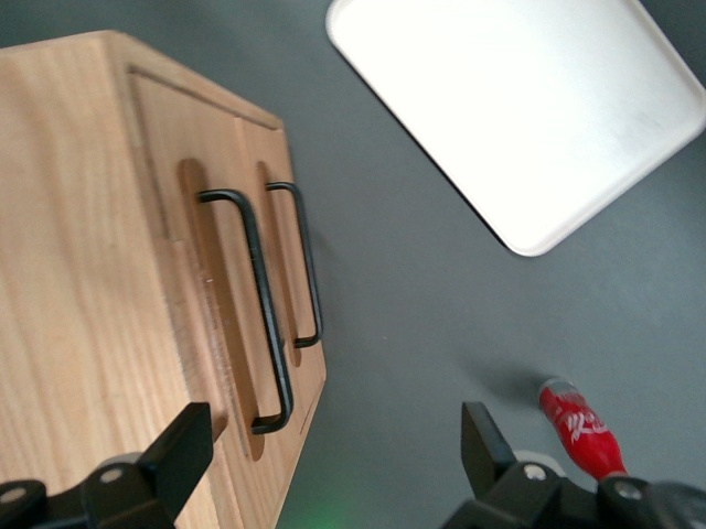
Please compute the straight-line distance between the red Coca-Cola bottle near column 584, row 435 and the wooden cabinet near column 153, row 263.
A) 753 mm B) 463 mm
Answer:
B
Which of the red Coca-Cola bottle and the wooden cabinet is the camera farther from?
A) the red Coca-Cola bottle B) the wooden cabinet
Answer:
A
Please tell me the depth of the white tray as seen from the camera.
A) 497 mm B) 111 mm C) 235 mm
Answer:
A
